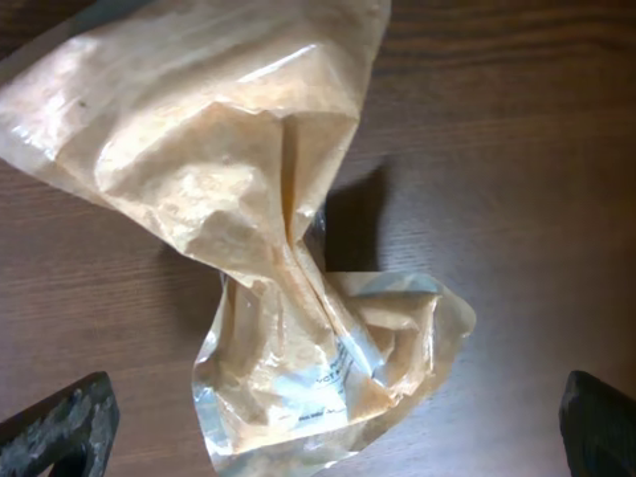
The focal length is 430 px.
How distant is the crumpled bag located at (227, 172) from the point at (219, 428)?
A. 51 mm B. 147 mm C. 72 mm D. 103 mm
D
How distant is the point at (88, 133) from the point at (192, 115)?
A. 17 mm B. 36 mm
B
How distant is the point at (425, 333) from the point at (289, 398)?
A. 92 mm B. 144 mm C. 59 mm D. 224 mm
C
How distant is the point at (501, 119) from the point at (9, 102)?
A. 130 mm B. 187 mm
B
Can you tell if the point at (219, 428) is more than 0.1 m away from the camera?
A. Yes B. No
A
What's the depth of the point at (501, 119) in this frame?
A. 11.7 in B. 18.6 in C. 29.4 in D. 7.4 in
D
